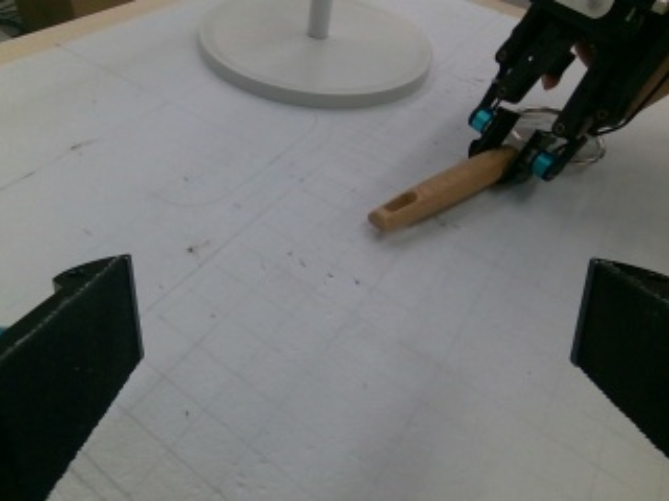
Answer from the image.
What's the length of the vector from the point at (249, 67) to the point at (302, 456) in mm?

295

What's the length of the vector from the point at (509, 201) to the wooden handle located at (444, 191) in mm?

59

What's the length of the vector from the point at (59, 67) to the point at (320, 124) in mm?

211

